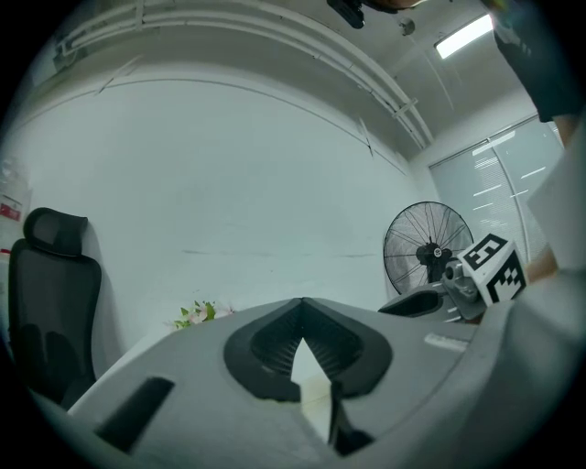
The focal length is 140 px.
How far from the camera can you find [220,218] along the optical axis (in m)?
0.471

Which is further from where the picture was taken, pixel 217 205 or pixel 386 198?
pixel 386 198

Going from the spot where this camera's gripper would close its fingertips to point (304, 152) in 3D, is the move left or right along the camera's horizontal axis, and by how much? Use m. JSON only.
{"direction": "right", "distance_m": 0.045}

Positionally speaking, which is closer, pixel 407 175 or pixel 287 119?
pixel 287 119

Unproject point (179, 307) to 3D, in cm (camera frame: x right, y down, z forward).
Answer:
(-38.1, 24.8, 34.5)

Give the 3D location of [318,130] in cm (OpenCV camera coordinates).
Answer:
(16.4, -73.0, 85.3)

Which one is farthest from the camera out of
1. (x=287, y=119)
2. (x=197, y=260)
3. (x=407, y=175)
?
(x=407, y=175)

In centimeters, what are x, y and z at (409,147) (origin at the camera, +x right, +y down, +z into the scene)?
(197.9, -146.3, 175.9)

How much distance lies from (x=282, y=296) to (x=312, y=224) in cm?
34.2

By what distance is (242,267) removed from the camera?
1.542 feet

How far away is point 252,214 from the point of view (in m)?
0.528

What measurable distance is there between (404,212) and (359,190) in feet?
1.262

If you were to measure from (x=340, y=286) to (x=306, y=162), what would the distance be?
0.680 metres

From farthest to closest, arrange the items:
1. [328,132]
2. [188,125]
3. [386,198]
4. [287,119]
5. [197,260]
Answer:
1. [386,198]
2. [328,132]
3. [287,119]
4. [188,125]
5. [197,260]

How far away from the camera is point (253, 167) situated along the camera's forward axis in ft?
1.880

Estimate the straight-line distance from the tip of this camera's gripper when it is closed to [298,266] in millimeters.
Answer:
465

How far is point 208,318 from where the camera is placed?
290 mm

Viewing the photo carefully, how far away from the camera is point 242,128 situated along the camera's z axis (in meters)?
0.589

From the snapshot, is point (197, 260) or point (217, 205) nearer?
point (197, 260)

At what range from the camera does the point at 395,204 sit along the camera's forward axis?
1.117 m

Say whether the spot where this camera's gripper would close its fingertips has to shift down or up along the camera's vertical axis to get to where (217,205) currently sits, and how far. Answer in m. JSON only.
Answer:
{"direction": "up", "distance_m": 0.154}

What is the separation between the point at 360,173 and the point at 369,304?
90.6cm

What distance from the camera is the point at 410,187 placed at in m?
1.511

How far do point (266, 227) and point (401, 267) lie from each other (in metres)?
0.924

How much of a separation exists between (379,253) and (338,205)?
444mm

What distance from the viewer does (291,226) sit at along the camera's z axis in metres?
0.594

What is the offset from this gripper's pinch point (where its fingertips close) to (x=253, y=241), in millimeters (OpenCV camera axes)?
(-167, -19, 399)
